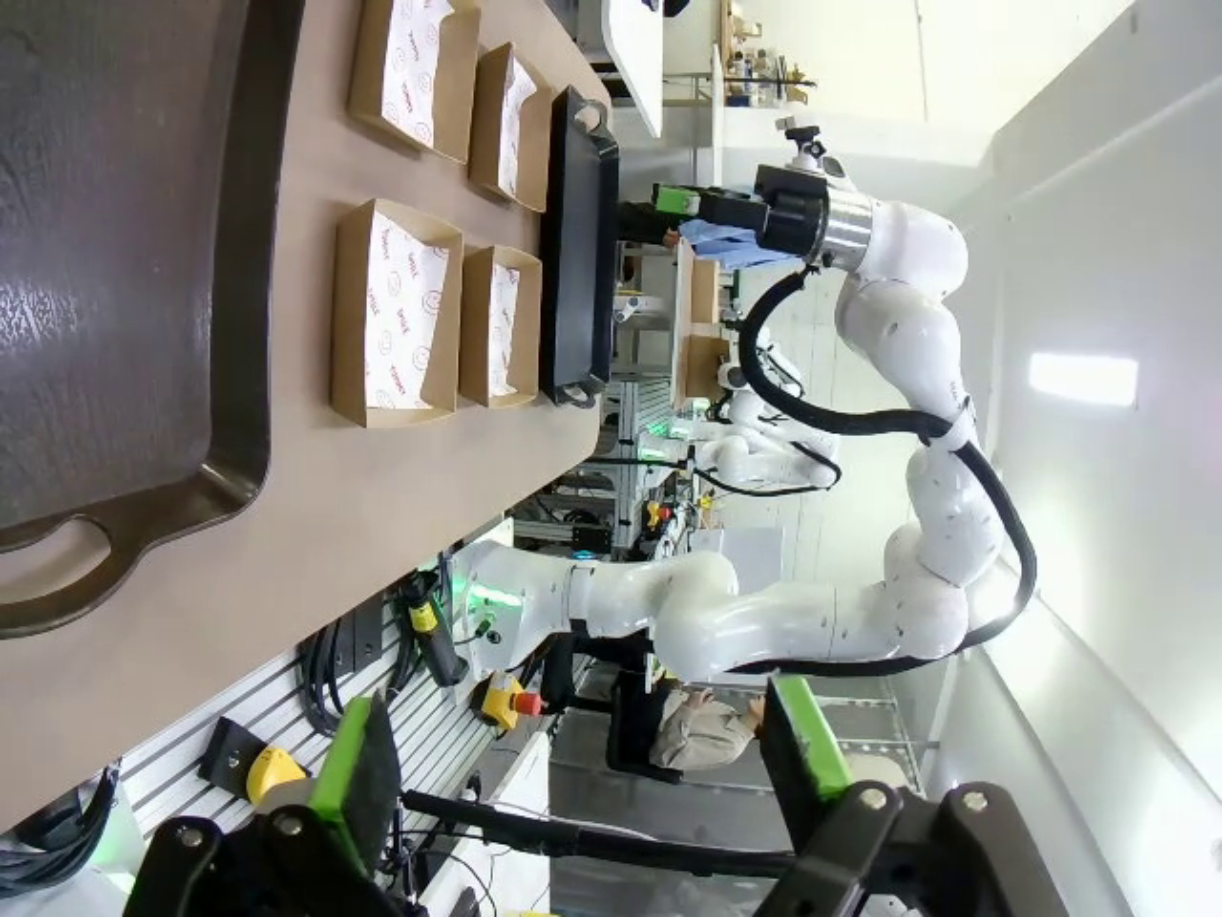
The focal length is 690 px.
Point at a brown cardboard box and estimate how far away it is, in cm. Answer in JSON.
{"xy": [482, 287], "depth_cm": 58.3}
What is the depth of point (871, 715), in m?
4.682
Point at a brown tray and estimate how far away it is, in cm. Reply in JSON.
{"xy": [142, 109], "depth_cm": 22.8}
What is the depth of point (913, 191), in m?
4.241
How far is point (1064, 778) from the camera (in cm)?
232.8
